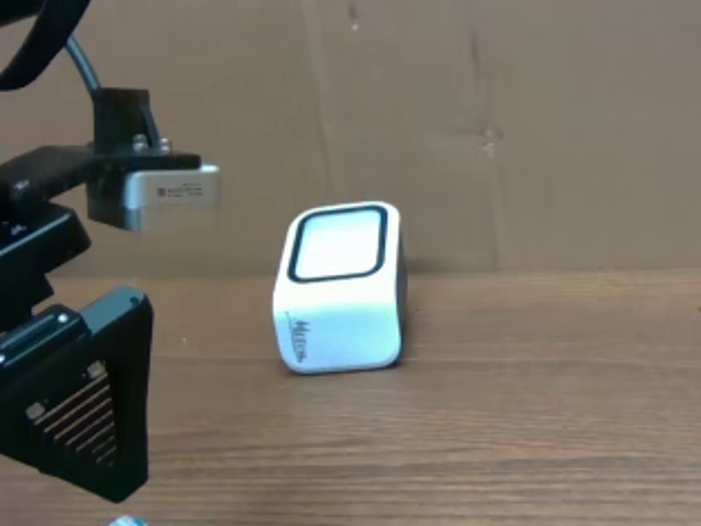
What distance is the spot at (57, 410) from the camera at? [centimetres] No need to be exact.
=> It's 23 cm away.
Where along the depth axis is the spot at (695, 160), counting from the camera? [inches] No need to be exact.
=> About 21 in.
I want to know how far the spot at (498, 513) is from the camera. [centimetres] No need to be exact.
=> Estimated at 36 cm.
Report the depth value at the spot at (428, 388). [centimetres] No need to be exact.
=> 48 cm, roughly.
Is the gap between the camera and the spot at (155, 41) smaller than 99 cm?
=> Yes
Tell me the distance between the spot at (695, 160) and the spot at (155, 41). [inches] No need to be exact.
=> Close to 19 in.
